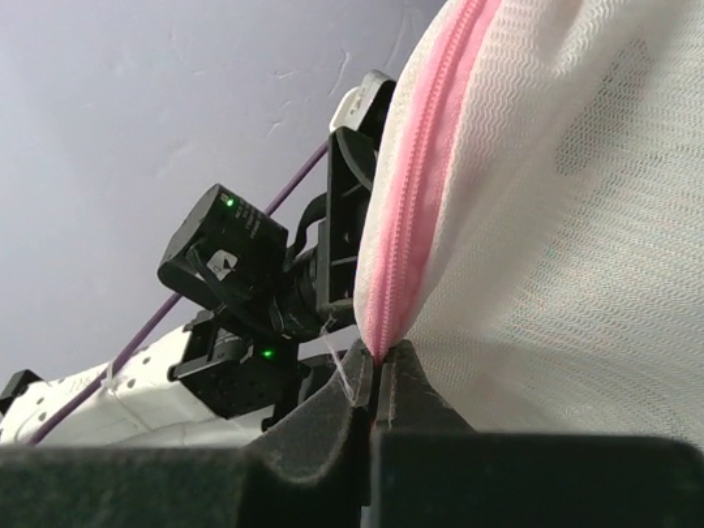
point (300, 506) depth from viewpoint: 5 centimeters
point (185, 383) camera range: 40 centimeters
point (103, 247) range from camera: 73 centimeters
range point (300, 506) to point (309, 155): 70 centimeters
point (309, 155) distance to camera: 73 centimeters
